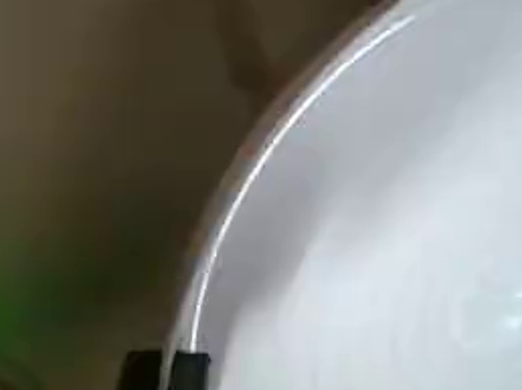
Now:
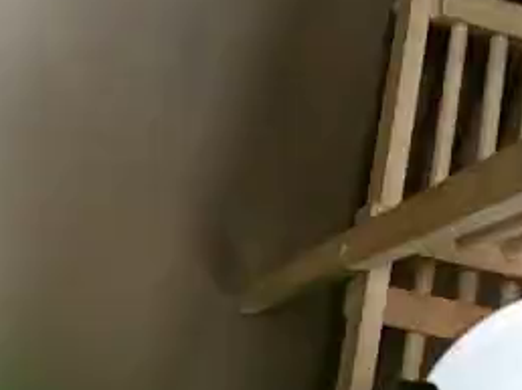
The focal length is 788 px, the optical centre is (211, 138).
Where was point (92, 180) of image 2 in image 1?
out of view
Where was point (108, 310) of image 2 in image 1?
[113, 112]
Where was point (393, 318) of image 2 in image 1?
hidden
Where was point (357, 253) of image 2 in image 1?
hidden
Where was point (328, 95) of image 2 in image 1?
out of view
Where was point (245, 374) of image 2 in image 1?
hidden
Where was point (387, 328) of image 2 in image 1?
hidden
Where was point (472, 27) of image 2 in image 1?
out of view
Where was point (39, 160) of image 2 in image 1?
out of view
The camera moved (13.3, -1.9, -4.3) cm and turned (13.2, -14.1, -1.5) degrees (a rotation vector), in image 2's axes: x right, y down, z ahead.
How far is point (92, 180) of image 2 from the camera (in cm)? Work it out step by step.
Match in image 1: out of view, so can't triangulate
Depth by eye ≈ 49.8 cm
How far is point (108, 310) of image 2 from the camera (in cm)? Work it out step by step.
Match in image 1: (113, 112)
Lens distortion: small
Corrected for the turn = (113, 112) rotated by (-13.2, 14.1, 1.5) degrees = (307, 296)
Parallax in x = 307 − 108 = 199 px
Pixels from centre = 307 − 211 = 96 px
Depth = (focal length × move right − pixels from centre × move ahead) / parallax = (788 × 13.3 − 96 × (-4.3)) / 199 = (10480.4 − (-412.8)) / 199 = 10893.2 / 199 = 54.7 cm
